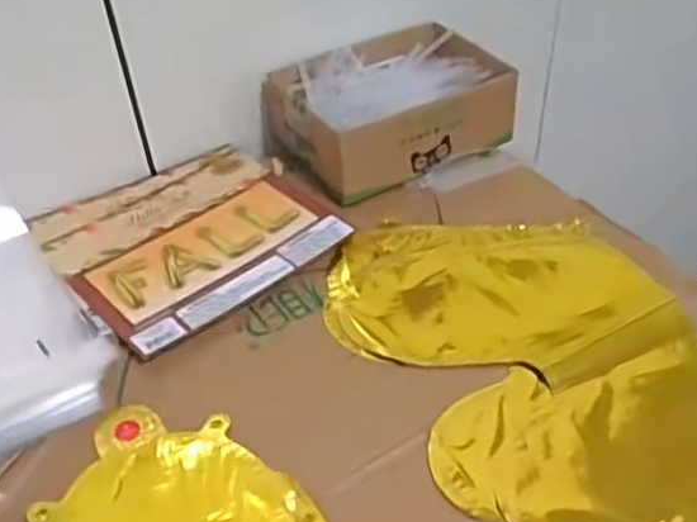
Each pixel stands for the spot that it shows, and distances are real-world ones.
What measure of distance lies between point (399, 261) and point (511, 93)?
0.198 metres

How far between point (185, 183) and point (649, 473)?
44.0cm

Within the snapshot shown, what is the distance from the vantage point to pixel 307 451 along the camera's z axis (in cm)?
46.8

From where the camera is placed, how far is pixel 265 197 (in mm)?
654

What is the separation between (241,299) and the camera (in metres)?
0.560

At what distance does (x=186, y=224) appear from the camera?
63.2 centimetres

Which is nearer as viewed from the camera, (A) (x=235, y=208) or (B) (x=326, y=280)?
(B) (x=326, y=280)

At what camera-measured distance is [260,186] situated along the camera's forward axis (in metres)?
0.665

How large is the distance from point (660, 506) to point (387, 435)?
0.164 meters

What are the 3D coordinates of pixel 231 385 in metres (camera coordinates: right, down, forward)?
(-0.077, 0.083, 0.512)

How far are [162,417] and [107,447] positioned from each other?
0.123 ft

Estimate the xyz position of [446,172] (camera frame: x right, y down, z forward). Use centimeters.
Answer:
(8.6, -7.7, 67.6)

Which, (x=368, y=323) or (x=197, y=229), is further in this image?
(x=197, y=229)

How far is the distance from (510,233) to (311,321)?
0.579 feet

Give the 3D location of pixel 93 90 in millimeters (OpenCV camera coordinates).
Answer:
(-241, -161, 747)

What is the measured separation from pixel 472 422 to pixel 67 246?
34.8cm

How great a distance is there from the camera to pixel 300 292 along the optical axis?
0.573m

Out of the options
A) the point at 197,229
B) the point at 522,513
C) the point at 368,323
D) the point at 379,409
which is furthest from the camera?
the point at 197,229

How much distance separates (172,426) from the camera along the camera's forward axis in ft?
1.603

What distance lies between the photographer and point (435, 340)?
1.756 feet

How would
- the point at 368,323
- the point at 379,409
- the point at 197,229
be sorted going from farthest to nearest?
the point at 197,229 > the point at 368,323 > the point at 379,409

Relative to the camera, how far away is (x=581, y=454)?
1.509 feet

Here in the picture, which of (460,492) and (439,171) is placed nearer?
(460,492)
